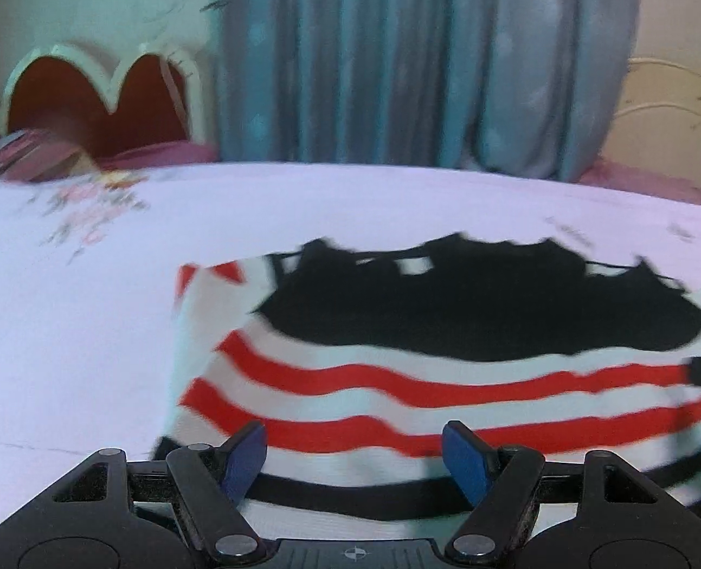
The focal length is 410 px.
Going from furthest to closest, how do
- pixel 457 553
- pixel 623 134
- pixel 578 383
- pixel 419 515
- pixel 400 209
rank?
pixel 623 134 > pixel 400 209 > pixel 578 383 > pixel 419 515 > pixel 457 553

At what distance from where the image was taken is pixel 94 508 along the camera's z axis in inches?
2.30

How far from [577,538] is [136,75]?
1.671 metres

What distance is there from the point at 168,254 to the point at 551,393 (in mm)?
302

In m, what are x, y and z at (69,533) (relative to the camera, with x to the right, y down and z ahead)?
(-0.051, 0.043, 0.049)

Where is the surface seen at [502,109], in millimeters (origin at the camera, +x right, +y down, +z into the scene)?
(510, -609, 1231)

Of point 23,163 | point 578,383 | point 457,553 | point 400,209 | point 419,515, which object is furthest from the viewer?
point 23,163

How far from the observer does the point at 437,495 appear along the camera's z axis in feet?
0.496

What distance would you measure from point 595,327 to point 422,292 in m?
0.127

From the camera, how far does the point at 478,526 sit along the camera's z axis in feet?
0.203

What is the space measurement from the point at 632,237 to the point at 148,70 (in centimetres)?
155.0

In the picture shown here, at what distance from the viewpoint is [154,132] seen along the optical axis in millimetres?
1355

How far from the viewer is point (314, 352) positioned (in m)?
0.221

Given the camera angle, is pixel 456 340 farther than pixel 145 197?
No

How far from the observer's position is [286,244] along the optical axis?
0.331 meters

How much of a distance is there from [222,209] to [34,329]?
8.26 inches

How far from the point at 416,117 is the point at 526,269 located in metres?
1.189

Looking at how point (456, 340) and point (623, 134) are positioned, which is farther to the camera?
point (623, 134)

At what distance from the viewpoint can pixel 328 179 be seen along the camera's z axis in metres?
0.443

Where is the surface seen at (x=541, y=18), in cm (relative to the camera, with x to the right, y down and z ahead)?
(62.7, -91.7, 103.8)

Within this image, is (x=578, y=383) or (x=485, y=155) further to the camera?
(x=485, y=155)

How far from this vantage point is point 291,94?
1.310 m

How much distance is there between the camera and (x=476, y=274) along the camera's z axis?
29.9 cm
